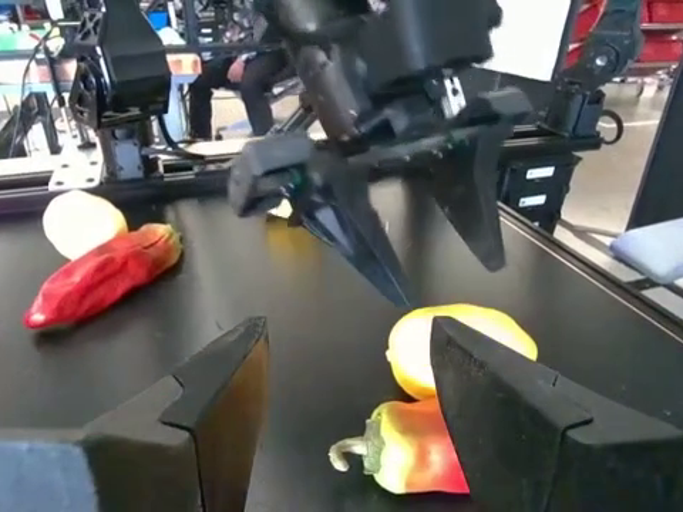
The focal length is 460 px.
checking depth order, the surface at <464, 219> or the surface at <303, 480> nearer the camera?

The surface at <303, 480>.

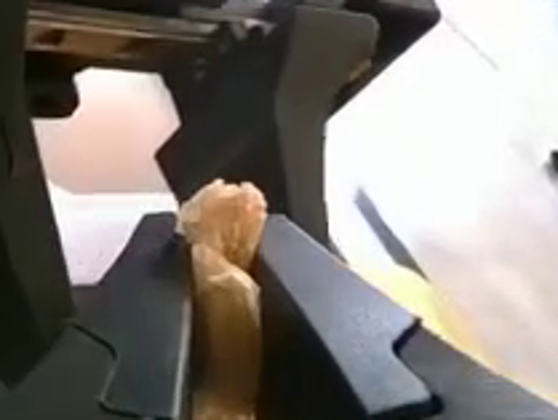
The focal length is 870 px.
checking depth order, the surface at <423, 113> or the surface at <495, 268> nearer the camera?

The surface at <495, 268>.

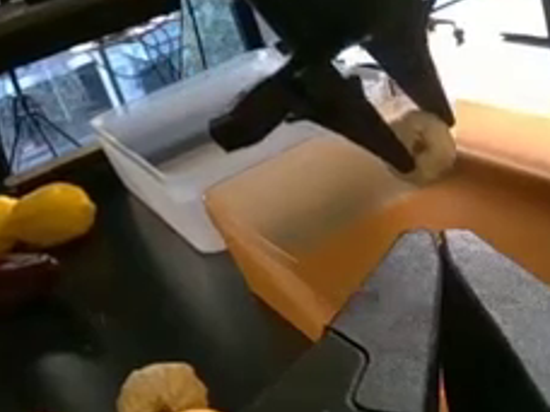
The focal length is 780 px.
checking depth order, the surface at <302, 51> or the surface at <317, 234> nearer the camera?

The surface at <302, 51>.

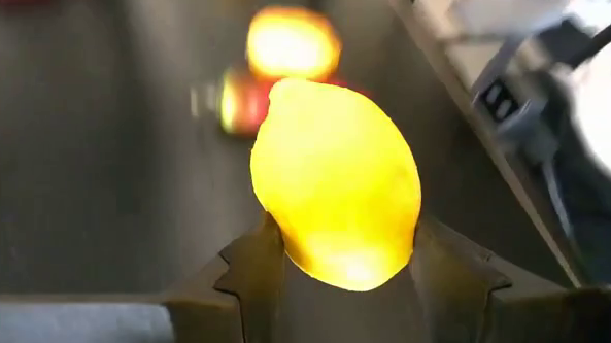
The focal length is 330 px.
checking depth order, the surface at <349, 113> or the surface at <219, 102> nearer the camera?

The surface at <349, 113>.

